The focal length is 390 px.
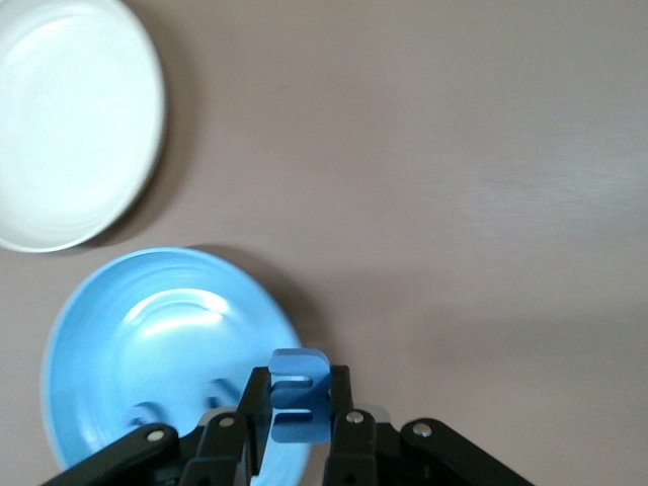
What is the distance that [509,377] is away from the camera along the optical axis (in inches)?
8.99

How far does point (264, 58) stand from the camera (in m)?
0.265

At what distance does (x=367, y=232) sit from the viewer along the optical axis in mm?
248

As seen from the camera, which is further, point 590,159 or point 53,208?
point 53,208

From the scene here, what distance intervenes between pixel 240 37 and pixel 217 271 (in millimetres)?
162

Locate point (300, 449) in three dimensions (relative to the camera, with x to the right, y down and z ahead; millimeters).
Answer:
(-16, 122, 232)

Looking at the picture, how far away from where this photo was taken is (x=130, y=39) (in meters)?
0.275

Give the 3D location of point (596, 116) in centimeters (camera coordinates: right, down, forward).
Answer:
(15.3, -7.2, 21.9)

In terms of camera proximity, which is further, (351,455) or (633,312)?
(633,312)

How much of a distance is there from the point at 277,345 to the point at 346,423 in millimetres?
140

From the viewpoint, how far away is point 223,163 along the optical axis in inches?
10.69

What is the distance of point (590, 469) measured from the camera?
219 mm

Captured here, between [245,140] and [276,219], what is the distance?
5.9cm

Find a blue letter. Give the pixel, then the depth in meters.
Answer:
[299, 389], 0.142 meters

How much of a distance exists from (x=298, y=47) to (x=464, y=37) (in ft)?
0.346

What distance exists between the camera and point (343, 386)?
14.1 centimetres

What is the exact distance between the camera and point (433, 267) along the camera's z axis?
23.9cm

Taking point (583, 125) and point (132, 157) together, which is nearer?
point (583, 125)
